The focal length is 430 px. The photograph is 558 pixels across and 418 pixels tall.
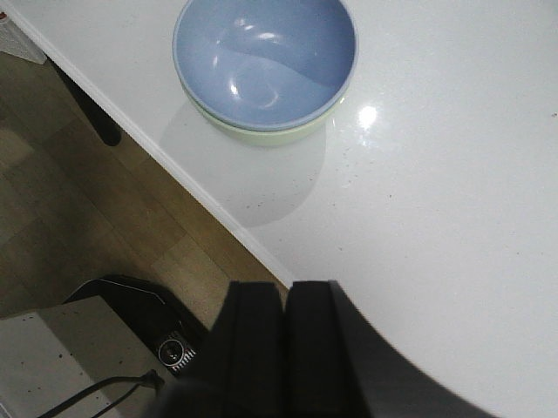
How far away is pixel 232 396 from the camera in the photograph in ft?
0.232

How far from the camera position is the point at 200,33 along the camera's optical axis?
33.7 cm

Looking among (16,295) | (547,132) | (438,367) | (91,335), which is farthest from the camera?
(16,295)

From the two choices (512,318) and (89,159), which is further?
(89,159)

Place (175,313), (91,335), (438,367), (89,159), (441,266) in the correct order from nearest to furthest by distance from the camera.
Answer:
(438,367) < (441,266) < (91,335) < (175,313) < (89,159)

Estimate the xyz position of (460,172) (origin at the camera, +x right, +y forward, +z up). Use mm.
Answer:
(153, 358, 22)

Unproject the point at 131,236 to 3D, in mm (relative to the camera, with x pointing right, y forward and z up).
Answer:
(-387, 1152, -100)

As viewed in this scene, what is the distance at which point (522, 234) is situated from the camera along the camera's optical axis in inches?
13.38

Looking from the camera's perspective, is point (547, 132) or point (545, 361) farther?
point (547, 132)

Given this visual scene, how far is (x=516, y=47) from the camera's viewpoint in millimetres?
403

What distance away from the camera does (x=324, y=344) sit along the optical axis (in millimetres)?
86

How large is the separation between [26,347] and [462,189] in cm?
58.8

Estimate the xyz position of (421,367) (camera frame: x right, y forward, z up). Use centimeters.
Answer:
(10.3, 30.6, -11.9)

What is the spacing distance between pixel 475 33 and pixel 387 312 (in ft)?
0.909

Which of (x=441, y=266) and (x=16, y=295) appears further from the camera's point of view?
(x=16, y=295)

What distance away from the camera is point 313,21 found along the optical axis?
13.73 inches

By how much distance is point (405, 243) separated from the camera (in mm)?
336

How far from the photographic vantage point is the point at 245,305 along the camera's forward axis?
0.095 metres

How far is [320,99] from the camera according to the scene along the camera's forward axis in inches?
13.59

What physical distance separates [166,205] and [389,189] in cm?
91.8

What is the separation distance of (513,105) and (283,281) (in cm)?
25.5

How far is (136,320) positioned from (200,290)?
208mm
